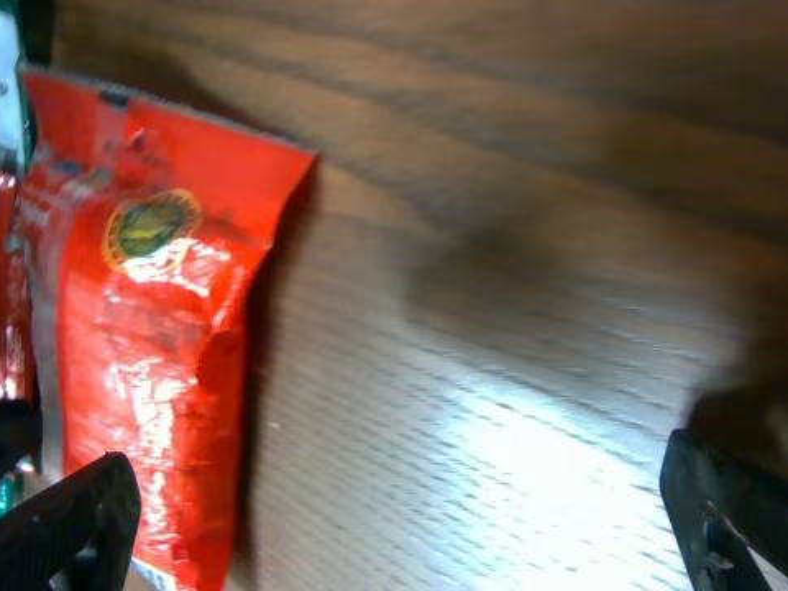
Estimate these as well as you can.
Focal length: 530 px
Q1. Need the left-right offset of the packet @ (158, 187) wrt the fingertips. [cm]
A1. left by 6.5

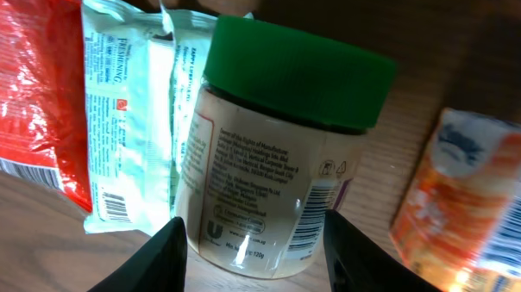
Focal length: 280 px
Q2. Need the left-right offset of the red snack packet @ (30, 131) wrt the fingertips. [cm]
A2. left by 10.5

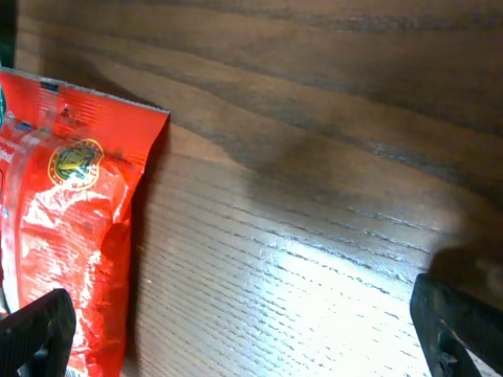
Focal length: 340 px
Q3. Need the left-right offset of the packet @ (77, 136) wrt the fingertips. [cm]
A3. left by 7.7

